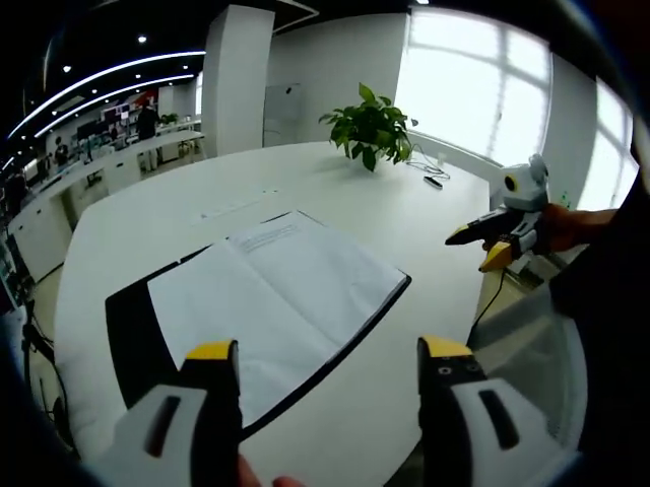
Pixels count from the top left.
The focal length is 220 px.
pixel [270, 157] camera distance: 0.943 m
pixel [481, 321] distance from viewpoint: 0.291 m
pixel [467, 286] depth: 0.366 m
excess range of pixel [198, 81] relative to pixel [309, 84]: 1.823 m
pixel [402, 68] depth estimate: 1.740 m
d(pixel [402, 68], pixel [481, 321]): 2.672 m
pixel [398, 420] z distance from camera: 0.174 m
